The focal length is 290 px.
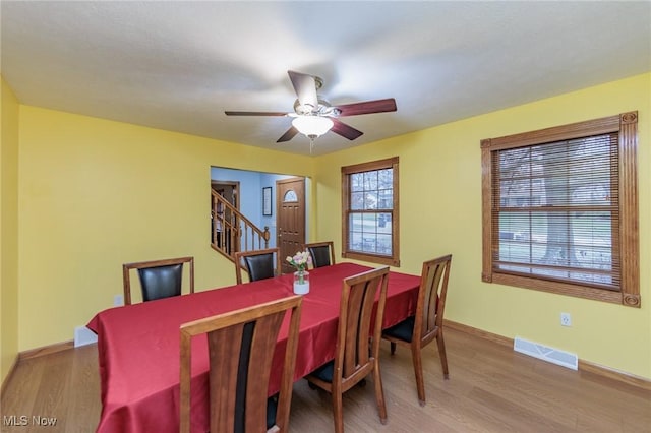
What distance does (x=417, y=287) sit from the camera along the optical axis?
7.69 feet

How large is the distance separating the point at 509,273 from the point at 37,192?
4.65 metres

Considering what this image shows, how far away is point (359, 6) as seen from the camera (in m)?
1.42

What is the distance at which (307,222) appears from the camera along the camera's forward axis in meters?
5.16

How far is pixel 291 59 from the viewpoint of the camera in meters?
1.88

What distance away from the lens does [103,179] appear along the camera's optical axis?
301 cm

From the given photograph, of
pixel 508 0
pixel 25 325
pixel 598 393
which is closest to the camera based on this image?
pixel 508 0

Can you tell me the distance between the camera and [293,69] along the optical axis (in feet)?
6.57

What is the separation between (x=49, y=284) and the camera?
2736 millimetres

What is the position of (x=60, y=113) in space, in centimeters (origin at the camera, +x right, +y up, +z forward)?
(-258, 101, 278)

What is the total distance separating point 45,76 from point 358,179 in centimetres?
353

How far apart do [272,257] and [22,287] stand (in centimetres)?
227

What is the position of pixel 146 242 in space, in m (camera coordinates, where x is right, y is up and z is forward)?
(-2.04, -0.30, 3.27)

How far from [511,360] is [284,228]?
13.6ft

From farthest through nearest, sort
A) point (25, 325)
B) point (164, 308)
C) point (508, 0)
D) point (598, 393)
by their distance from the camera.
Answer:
point (25, 325), point (598, 393), point (164, 308), point (508, 0)

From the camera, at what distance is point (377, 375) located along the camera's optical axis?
179 centimetres

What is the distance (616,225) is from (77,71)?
4.30m

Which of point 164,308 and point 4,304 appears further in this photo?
point 4,304

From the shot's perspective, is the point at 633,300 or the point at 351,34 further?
the point at 633,300

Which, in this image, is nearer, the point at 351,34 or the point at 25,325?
the point at 351,34

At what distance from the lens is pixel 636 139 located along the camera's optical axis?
87.0 inches

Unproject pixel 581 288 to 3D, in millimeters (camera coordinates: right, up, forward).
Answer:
(2212, -620, 2465)

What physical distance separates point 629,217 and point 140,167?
4.62 m
